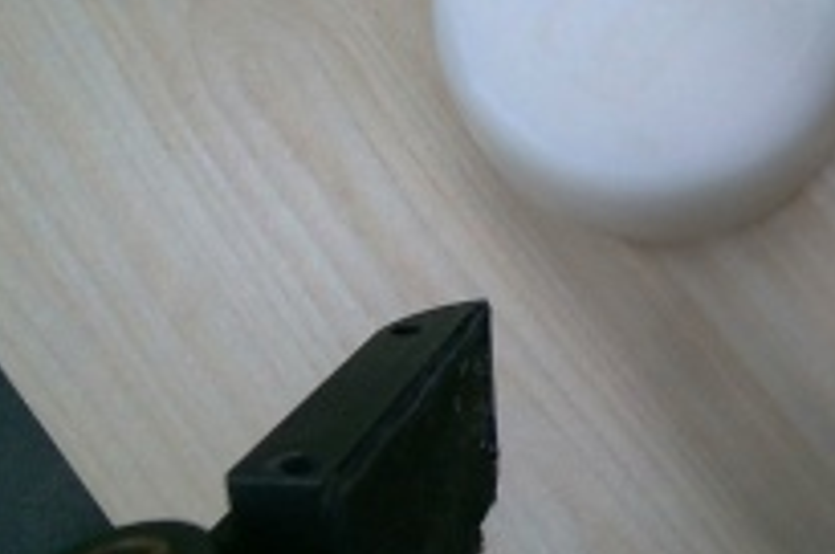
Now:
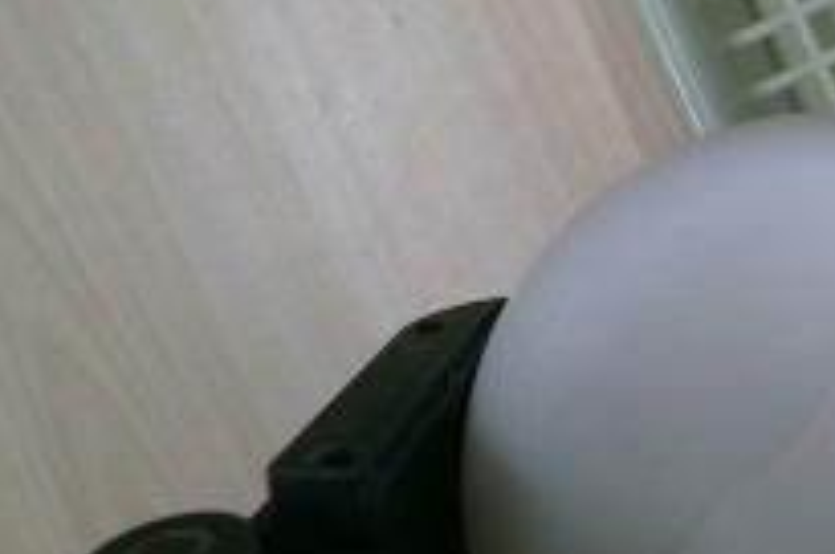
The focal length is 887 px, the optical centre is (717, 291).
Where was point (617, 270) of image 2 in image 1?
moved
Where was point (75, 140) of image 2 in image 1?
out of view
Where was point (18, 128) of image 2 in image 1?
out of view
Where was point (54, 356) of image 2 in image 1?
out of view
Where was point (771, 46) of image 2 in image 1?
out of view
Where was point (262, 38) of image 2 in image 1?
out of view
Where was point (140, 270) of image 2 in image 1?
out of view
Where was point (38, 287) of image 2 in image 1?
out of view
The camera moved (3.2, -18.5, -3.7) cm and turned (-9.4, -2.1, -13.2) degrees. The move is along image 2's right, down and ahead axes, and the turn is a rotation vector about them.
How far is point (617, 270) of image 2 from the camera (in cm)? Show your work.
Same point in image 1: it moved, so can't triangulate
Depth ≈ 7.2 cm
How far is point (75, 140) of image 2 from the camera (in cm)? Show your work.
Same point in image 1: out of view, so can't triangulate
Depth ≈ 18.4 cm
